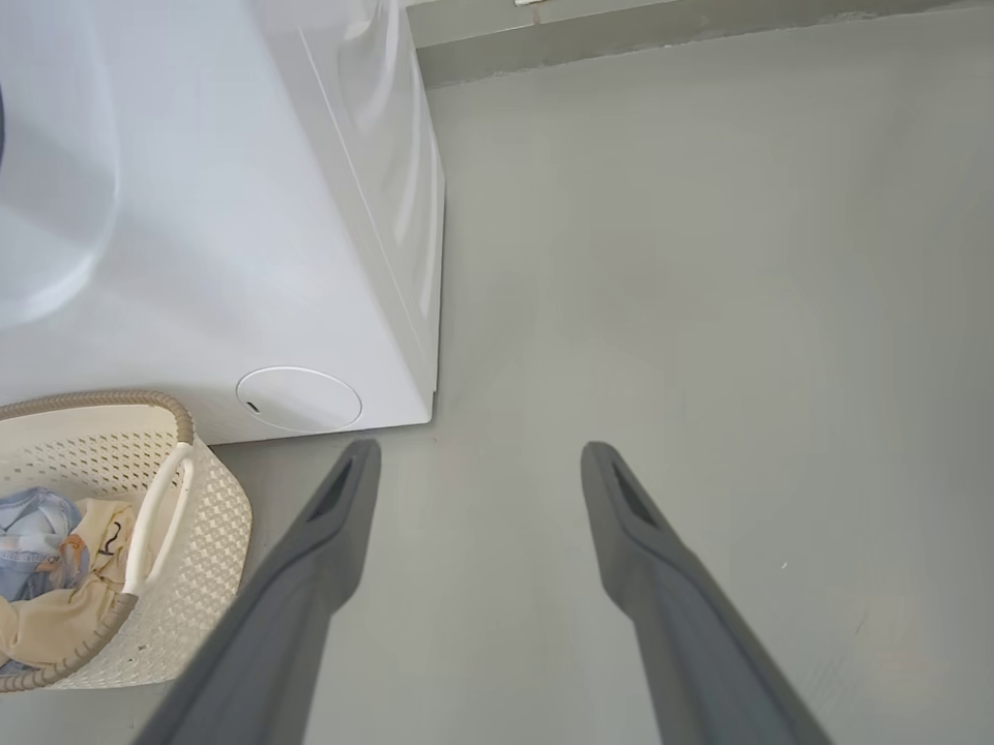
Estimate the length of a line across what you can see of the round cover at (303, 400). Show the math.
Physical size ~ 10.3 cm
Endpoints: (238, 383), (358, 415)
Size in the image = sqrt((358 - 238)**2 + (415 - 383)**2) = 124 px
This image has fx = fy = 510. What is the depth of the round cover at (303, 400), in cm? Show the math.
Depth = focal length * physical size / size in the image = 510 * 10.3 / 124 = 42.4 cm
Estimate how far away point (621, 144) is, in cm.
69.6
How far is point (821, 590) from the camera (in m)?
0.34
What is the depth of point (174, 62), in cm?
22.0
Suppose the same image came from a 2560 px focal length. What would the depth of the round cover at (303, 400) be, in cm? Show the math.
Depth = focal length * physical size / size in the image = 2560 * 10.3 / 124 = 212.6 cm
